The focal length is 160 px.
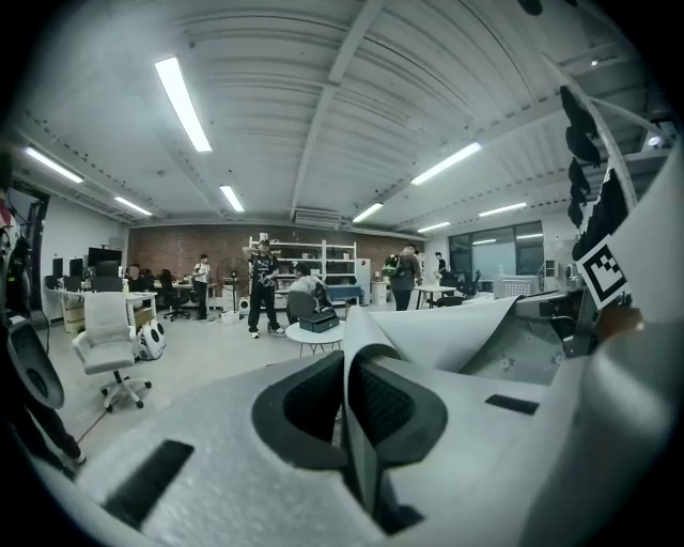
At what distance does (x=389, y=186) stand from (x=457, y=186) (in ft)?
4.854

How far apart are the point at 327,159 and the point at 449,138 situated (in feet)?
6.004

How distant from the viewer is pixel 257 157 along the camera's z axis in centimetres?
205.5

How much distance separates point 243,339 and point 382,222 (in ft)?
16.608

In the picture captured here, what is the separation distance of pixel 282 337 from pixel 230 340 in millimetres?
865

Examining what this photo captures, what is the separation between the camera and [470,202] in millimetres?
3199

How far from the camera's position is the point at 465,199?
3.205 metres

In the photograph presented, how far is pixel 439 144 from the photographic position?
67.71 inches

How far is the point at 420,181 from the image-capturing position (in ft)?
7.176

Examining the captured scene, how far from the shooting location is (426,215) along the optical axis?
446.5 cm

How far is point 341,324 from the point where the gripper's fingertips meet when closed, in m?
1.160

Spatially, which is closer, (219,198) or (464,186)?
(464,186)

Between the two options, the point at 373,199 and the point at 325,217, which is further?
the point at 325,217

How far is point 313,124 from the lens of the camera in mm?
1396

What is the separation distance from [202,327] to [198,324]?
0.257 meters

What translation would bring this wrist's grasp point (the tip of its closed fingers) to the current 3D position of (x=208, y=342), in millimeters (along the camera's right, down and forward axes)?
(-2058, 1050, 1853)

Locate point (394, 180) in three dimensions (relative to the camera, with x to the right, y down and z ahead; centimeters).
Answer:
(105.2, -179.9, 282.5)

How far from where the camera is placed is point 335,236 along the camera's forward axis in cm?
508.0

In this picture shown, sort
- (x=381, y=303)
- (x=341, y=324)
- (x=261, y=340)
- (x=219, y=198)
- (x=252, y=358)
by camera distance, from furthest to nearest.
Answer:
(x=381, y=303) > (x=219, y=198) > (x=261, y=340) > (x=252, y=358) > (x=341, y=324)

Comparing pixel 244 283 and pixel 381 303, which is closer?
pixel 244 283

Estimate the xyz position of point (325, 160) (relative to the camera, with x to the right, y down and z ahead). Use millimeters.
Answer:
(-255, -1799, 2304)

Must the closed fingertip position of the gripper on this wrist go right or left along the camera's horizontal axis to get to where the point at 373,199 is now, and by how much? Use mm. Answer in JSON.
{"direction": "right", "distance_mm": 790}

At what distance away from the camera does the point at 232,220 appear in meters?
4.020

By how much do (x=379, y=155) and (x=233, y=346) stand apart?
11.905ft

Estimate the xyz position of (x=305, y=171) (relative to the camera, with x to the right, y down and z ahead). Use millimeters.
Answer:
(-587, -1634, 2346)

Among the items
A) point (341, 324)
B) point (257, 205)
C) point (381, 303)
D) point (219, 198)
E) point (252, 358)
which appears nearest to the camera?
point (341, 324)

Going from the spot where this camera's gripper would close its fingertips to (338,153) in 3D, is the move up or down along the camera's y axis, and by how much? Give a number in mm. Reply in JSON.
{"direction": "up", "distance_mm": 1849}
